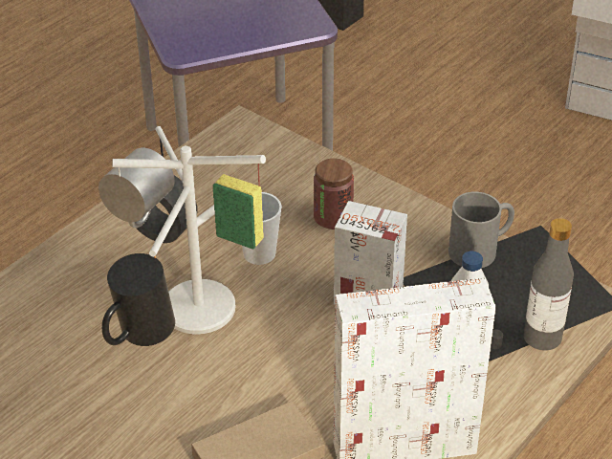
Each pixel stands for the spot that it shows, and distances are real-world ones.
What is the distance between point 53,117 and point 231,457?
2043 millimetres

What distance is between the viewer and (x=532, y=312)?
1967 mm

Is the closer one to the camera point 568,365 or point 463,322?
point 463,322

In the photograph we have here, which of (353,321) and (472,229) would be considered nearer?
(353,321)

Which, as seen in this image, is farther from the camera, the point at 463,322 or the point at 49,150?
the point at 49,150

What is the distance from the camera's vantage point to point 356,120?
363.7 centimetres

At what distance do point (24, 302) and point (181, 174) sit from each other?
375mm

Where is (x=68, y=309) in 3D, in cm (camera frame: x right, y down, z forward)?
(-38.0, 12.8, 207.5)

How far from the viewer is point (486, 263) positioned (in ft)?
7.015

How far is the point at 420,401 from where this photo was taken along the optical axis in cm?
175.5

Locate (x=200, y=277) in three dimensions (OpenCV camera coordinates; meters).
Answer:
(-0.165, 0.075, 2.021)

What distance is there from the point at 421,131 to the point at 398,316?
2.004 metres

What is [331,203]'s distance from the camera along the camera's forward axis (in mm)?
2170

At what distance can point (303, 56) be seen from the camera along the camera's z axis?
152.65 inches

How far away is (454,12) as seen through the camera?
405.6 centimetres

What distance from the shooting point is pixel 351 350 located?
1667mm

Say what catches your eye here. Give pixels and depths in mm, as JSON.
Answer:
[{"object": "mug", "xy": [136, 188], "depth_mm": 1874}, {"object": "jar", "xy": [332, 190], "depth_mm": 2153}]

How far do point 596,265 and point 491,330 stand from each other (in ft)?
5.177
